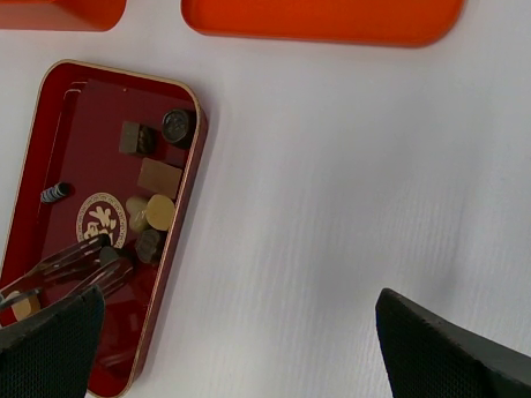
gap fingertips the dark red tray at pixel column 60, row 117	0.30 m
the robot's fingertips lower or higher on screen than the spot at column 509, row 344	higher
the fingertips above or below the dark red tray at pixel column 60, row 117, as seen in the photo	below
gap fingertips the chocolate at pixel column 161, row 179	0.18 m
